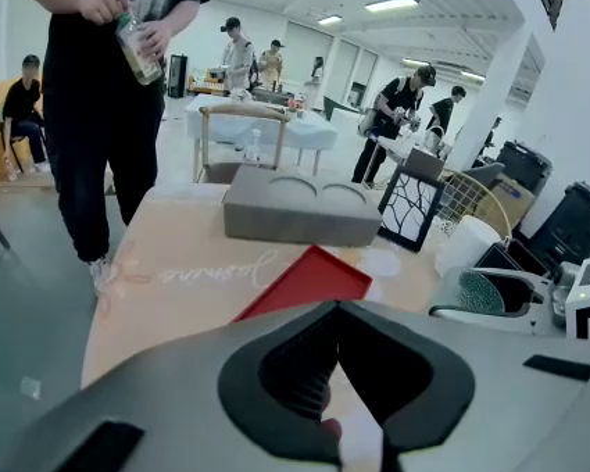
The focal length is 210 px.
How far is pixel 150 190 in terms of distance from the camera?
0.357 m

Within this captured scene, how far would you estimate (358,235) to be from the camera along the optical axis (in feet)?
1.076

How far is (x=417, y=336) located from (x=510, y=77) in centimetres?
280.1

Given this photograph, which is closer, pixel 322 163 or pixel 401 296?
pixel 401 296

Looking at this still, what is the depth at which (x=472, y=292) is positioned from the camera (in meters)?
0.186

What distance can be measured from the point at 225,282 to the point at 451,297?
0.253 m

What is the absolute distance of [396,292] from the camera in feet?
0.943

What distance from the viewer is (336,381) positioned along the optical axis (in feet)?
0.639

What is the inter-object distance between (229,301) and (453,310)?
0.231m

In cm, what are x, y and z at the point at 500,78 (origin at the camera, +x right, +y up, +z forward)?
(207.2, 157.4, 111.9)

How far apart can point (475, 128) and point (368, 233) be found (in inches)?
96.72

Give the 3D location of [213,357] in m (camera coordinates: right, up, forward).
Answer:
(-0.029, -0.041, 0.068)

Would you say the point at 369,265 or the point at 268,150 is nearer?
the point at 369,265

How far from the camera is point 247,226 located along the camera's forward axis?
0.305 metres

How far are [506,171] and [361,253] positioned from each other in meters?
2.360

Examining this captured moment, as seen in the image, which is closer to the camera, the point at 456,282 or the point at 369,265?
the point at 456,282

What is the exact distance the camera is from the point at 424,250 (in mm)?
367

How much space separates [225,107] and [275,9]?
5.138 m

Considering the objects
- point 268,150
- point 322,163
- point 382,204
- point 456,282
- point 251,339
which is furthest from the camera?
point 322,163

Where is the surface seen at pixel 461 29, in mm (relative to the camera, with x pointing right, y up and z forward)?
(2397, 3063, 1563)

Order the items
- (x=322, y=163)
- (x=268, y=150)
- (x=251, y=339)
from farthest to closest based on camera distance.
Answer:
(x=322, y=163) → (x=268, y=150) → (x=251, y=339)

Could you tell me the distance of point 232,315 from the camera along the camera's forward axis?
0.768ft

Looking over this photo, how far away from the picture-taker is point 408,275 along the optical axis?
0.314 metres
